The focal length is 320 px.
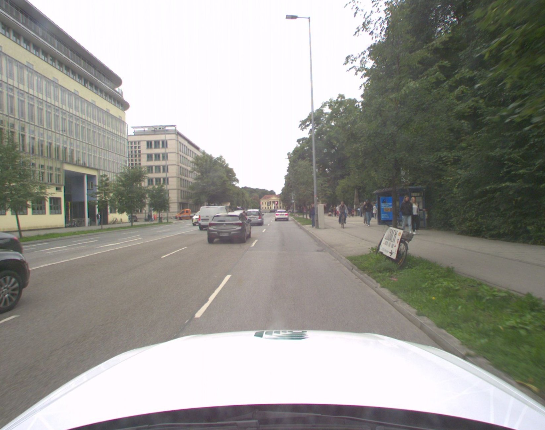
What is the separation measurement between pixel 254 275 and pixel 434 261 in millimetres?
4090

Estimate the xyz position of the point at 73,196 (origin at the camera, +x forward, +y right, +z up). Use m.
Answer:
(45.42, -27.82, 2.64)

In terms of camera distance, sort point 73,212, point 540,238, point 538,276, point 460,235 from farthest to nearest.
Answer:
point 73,212 → point 460,235 → point 540,238 → point 538,276

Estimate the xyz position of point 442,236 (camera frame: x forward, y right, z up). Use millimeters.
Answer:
(12660, 6692, -836)

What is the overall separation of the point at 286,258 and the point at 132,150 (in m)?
79.7

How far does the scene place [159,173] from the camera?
3150 inches

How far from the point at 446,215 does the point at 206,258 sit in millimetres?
12923

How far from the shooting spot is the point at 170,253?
11302mm

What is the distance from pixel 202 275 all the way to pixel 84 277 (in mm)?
2670

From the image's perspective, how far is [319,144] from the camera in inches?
2379

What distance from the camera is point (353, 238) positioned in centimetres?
1397

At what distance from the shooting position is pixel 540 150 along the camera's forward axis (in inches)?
393

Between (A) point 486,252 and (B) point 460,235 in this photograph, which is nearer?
(A) point 486,252

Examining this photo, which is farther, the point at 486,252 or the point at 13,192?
the point at 13,192

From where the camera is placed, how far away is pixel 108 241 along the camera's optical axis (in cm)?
1737

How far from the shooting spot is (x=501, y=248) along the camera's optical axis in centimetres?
884

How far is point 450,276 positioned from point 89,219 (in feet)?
152

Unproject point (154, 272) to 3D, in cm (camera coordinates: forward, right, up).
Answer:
(797, -289, -139)

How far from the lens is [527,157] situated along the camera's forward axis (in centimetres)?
1021

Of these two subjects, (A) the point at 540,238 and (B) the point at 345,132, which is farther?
(A) the point at 540,238

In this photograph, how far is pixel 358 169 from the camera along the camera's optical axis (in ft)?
26.2

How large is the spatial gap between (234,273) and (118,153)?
50.7 meters

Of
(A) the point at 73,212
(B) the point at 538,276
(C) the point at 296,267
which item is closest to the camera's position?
(B) the point at 538,276
